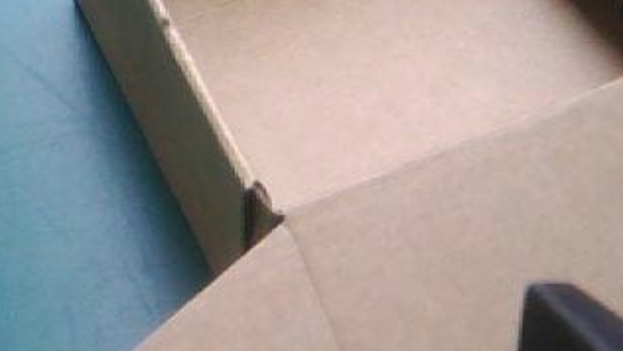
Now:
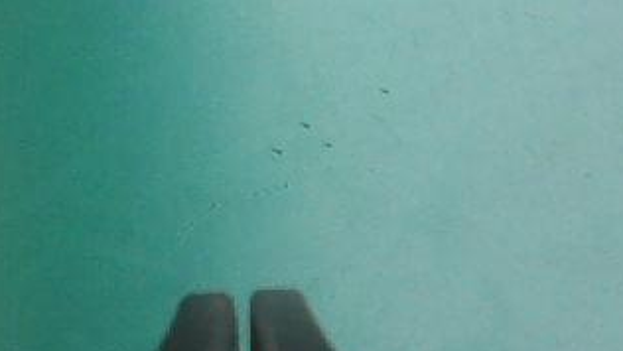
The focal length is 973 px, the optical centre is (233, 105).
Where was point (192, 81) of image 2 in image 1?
out of view
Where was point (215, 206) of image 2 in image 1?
out of view
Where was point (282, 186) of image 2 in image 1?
out of view
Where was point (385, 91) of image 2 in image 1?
out of view
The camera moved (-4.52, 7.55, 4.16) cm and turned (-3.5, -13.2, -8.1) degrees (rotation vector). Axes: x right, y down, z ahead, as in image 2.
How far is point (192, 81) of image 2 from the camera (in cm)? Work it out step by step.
In image 1: out of view, so can't triangulate
Depth: about 33.0 cm
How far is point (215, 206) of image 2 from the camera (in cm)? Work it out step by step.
In image 1: out of view, so can't triangulate
Depth: about 30.4 cm
